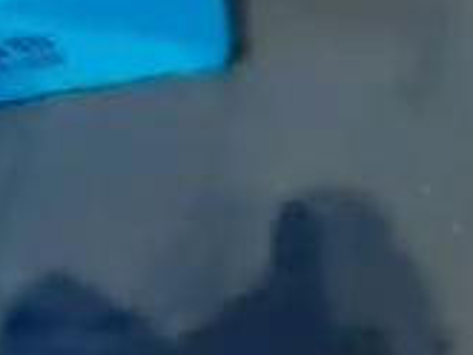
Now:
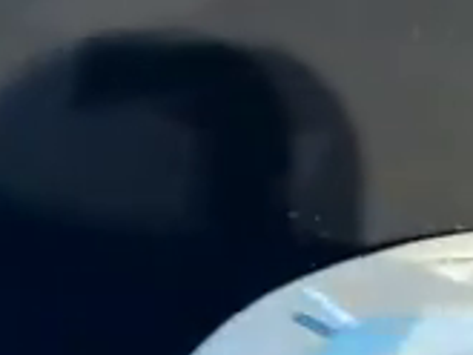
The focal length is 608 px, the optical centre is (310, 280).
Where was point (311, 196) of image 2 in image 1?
out of view
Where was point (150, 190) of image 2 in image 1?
out of view
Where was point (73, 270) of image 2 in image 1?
out of view
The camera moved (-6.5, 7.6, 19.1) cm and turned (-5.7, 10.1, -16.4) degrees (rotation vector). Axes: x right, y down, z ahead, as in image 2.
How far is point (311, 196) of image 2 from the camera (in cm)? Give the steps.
Same point in image 1: out of view, so can't triangulate
Depth ~ 15.8 cm
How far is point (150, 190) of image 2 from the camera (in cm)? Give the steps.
Same point in image 1: out of view, so can't triangulate
Depth ~ 14.9 cm
